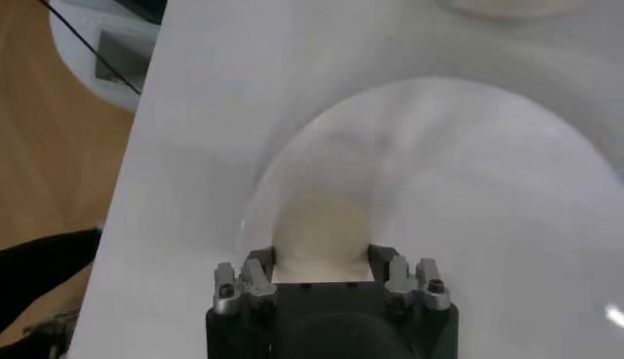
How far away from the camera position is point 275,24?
28.4 centimetres

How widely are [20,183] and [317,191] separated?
120.5 cm

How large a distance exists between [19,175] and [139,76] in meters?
0.539

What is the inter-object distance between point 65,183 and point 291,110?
106.1 cm

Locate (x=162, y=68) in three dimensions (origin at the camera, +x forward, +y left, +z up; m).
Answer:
(0.287, 0.136, 0.104)

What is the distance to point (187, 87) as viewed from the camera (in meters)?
0.285

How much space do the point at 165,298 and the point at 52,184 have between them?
1019 mm

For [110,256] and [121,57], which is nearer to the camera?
[110,256]

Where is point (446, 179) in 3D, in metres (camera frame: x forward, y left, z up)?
(0.268, -0.110, 0.004)

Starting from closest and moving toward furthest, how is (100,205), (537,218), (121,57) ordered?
1. (537,218)
2. (121,57)
3. (100,205)

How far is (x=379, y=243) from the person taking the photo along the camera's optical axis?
0.270 m

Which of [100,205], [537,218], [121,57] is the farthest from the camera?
[100,205]

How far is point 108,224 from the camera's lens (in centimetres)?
28.3

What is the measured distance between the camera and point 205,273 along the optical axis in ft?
0.917

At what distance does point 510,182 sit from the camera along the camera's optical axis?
26.4 centimetres

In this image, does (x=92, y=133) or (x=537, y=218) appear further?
(x=92, y=133)

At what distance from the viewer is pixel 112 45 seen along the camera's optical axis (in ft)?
2.764

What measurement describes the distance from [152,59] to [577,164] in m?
0.368

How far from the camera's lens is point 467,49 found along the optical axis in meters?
0.276

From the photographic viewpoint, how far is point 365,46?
0.280 metres

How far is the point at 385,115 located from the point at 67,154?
113.2 centimetres

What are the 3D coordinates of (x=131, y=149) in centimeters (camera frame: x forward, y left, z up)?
(28.6, 16.4, 3.2)

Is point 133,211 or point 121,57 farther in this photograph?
point 121,57
